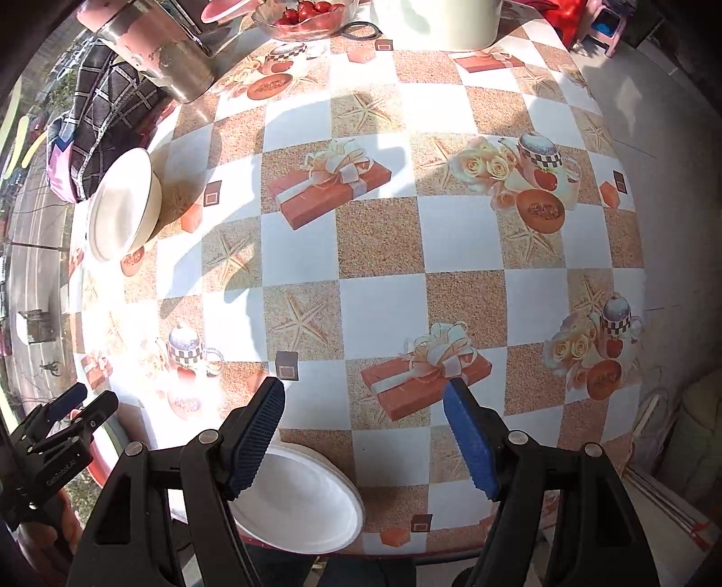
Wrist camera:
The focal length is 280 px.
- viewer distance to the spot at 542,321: 200 millimeters
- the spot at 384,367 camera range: 216 millimeters
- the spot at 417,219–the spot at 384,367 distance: 120 millimeters
